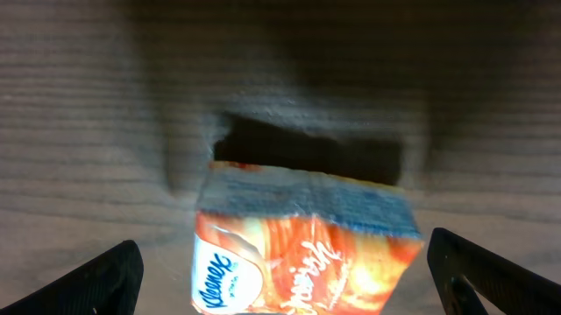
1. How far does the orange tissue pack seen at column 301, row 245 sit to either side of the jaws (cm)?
I need to move sideways to line up with the orange tissue pack seen at column 301, row 245, and the move is 0.7 centimeters to the right.
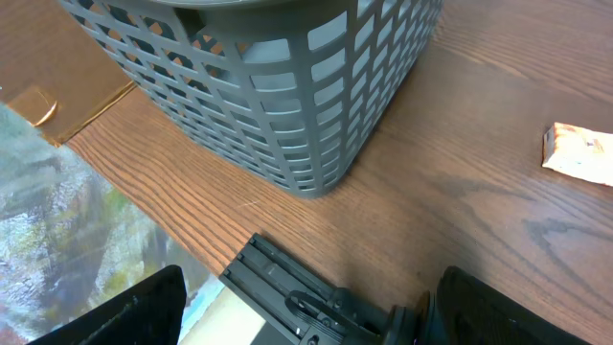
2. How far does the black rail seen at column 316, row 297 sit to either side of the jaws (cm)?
I need to move sideways to line up with the black rail seen at column 316, row 297, and the move is 0.8 centimeters to the right.
